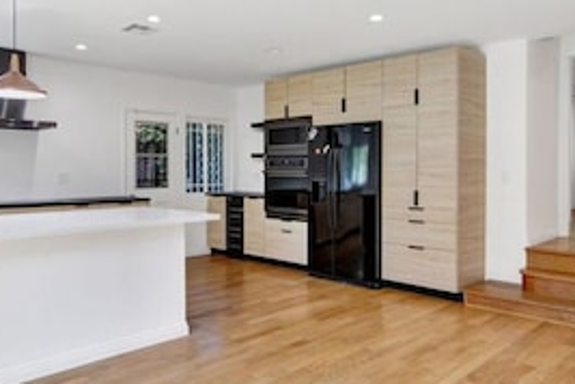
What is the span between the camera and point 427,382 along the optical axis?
3278 mm

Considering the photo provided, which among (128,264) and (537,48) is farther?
(537,48)

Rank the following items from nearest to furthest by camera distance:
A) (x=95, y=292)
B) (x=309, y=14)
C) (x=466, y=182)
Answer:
(x=95, y=292) → (x=309, y=14) → (x=466, y=182)

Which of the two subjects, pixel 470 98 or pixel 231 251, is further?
pixel 231 251

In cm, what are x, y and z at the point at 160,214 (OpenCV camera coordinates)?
(-100, 17, 395)

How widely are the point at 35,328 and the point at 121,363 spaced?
1.97 feet

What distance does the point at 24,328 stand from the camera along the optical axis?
3.12m

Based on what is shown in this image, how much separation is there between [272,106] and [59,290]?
411 centimetres

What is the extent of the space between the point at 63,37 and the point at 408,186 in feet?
12.3

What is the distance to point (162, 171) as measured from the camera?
7.12m

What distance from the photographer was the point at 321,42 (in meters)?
5.27

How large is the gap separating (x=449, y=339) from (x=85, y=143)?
4.60 meters

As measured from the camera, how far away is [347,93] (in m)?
5.99

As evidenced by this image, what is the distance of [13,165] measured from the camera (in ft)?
18.4

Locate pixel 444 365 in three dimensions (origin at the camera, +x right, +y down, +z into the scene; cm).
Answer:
(100, 113, 356)

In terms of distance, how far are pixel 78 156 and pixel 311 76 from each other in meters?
2.99

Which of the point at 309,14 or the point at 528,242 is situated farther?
the point at 528,242

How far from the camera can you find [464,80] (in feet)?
17.2

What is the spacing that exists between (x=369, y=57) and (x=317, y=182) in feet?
5.03

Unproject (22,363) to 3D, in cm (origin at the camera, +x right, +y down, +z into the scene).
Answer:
(-165, 105, 310)

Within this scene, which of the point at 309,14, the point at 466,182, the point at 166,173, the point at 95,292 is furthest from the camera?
the point at 166,173

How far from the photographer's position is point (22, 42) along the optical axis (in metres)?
5.10

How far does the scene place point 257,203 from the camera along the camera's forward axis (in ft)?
22.9
